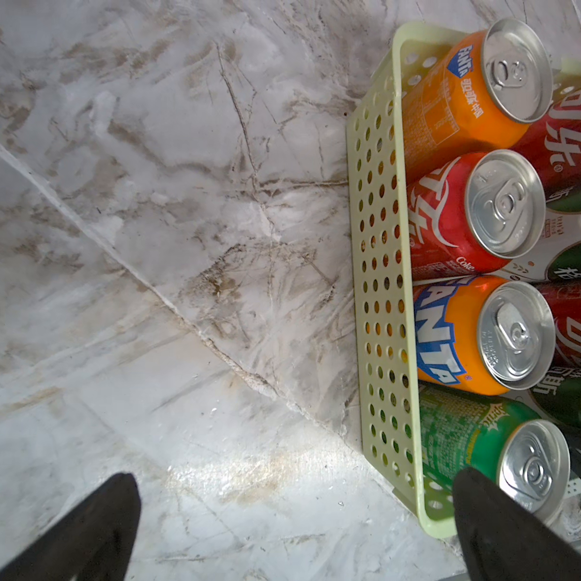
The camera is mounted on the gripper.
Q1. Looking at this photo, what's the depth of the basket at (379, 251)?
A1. 23cm.

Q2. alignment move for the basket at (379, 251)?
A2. Right 6cm, then up 1cm.

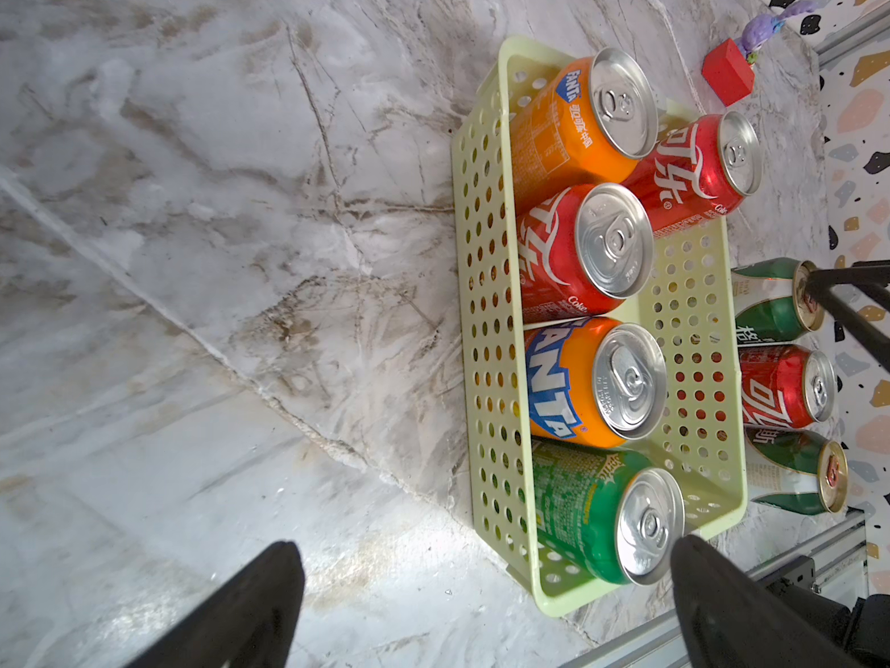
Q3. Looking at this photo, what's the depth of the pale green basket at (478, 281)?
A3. 24cm.

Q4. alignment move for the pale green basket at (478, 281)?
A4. Left 0cm, then up 1cm.

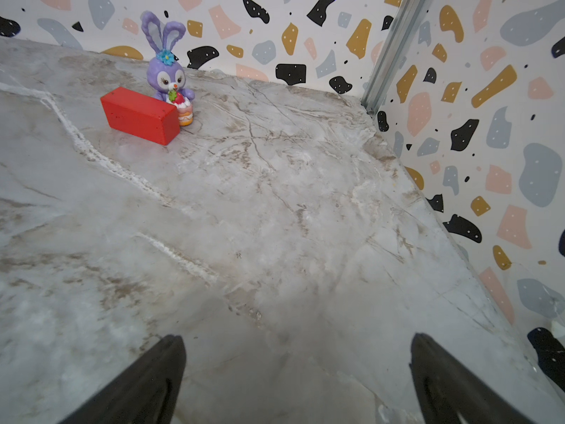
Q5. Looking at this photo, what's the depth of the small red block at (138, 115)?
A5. 22cm.

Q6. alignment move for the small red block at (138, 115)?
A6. Left 15cm, then up 6cm.

